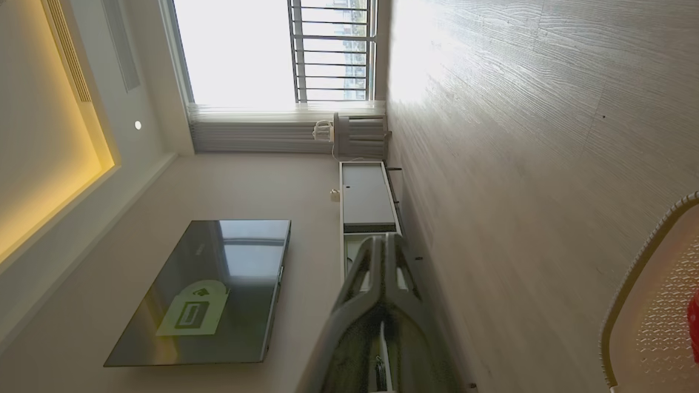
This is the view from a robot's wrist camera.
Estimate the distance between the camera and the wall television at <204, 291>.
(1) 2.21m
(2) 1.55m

(1)

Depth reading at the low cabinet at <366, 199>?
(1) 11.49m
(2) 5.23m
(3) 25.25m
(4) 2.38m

(4)

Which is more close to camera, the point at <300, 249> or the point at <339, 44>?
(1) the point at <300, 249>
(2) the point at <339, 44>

(1)

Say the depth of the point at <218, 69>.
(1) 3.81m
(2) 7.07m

(1)

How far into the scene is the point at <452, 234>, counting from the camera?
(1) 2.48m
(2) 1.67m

(2)

